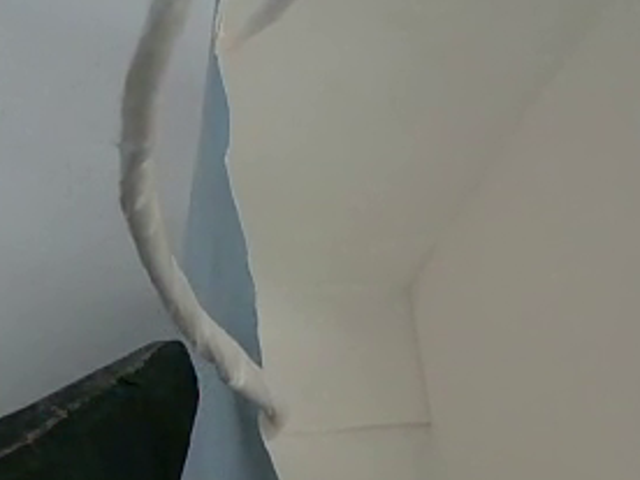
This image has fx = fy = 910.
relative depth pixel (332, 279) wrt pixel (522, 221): 93mm.
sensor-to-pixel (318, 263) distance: 410mm.
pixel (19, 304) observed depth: 412mm.
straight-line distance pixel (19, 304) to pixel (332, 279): 134mm.
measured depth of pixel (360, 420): 409mm.
